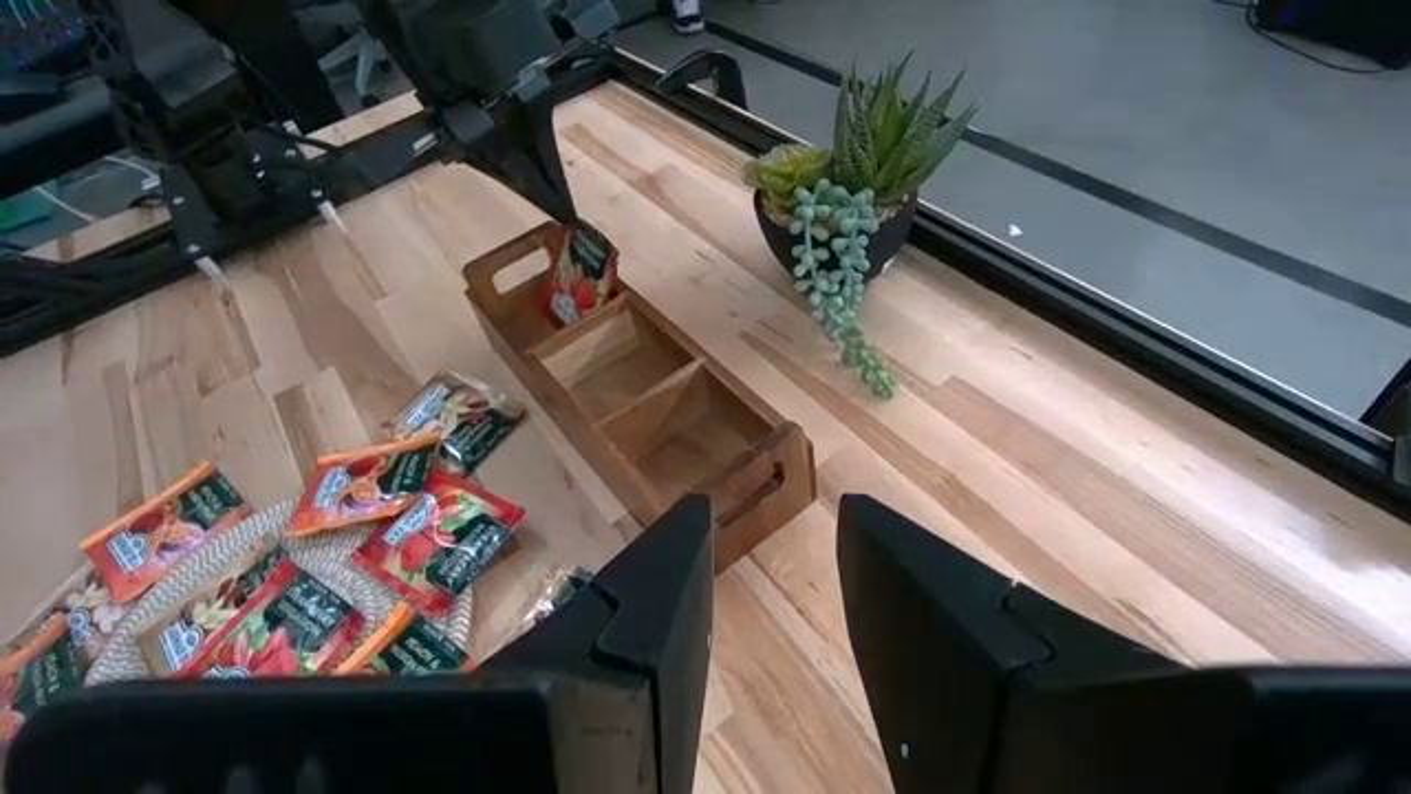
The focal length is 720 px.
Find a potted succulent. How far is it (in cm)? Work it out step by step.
Pixel: (834, 195)
Opposite edges: (746, 182), (906, 229)
Size in the image = sqrt((906 - 746)**2 + (229 - 182)**2) = 167 px
Physical size ~ 10.3 cm
Depth = focal length * physical size / size in the image = 720 * 10.3 / 167 = 44.4 cm
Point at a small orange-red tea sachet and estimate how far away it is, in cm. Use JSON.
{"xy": [369, 481], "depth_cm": 40.0}
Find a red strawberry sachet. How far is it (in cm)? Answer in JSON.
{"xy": [433, 548], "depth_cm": 36.3}
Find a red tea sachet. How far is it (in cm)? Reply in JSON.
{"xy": [164, 530], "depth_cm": 40.9}
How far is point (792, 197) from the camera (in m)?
0.42
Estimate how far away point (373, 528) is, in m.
0.39
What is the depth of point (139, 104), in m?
0.52
